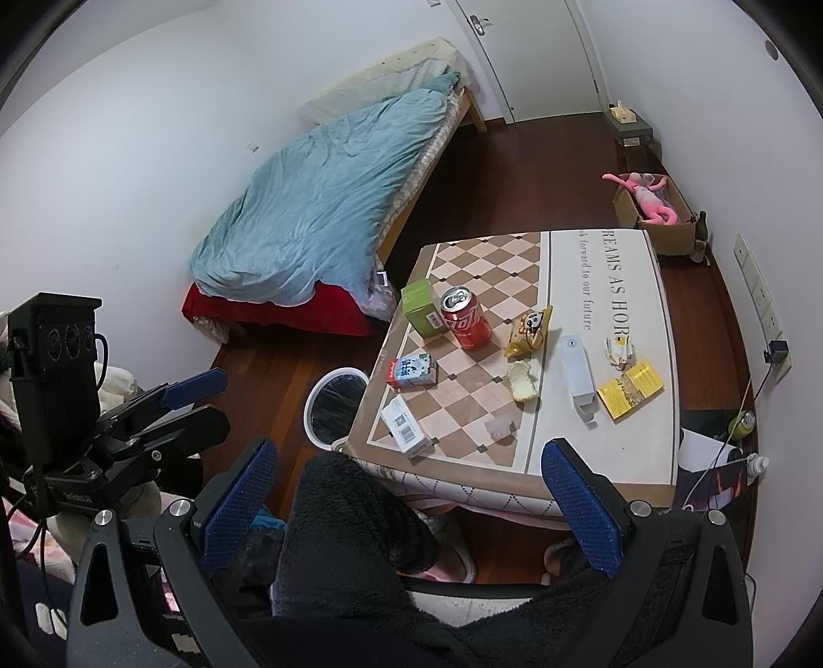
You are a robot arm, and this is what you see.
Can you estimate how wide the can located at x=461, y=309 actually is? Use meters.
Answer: 0.06 meters
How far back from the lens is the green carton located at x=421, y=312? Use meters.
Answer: 0.58 meters
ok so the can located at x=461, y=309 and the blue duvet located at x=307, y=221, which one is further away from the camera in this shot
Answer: the blue duvet
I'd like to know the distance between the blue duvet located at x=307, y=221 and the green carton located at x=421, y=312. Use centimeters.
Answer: 70 centimeters
